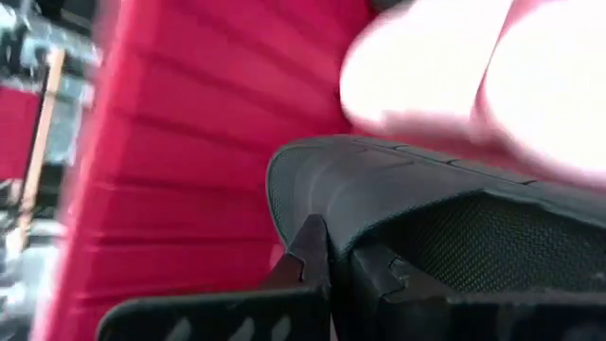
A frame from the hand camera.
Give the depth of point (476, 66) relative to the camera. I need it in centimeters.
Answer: Roughly 16.7 centimeters.
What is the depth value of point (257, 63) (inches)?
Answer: Close to 7.9 inches.
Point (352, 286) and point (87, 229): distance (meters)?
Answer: I'd say 0.140 meters.
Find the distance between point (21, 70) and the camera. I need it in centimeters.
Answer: I'd estimate 193.7 centimeters.
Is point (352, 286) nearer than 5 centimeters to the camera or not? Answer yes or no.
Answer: no
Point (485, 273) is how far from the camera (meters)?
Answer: Somewhere near 0.099 meters.
